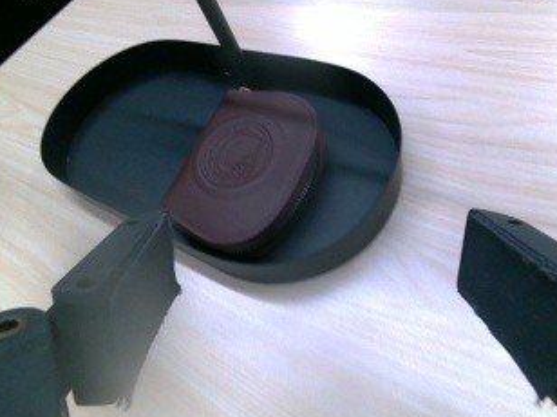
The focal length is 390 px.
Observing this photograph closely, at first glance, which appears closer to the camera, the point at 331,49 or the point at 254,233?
the point at 254,233

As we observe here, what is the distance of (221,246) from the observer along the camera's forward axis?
223 mm

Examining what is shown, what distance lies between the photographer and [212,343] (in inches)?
8.64

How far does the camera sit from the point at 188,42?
0.33 m

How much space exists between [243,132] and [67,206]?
16.4 centimetres

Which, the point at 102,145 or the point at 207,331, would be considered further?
the point at 102,145

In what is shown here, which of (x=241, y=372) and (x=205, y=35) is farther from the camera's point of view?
(x=205, y=35)

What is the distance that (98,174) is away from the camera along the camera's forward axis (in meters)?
0.32

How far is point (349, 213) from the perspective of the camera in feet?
0.77

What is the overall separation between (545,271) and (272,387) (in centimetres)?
16.0

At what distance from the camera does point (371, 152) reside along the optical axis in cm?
25.2

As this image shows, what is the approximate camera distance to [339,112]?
27.7 centimetres

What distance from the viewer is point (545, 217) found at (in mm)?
203

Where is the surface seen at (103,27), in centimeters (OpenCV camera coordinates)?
(-20.3, -21.0, 45.5)

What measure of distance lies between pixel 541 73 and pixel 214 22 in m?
0.22

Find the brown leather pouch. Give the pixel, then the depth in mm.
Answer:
(248, 172), 235 mm

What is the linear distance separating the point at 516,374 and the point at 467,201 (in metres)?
0.09

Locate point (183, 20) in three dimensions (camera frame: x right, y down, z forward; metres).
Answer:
(-0.100, -0.198, 0.412)
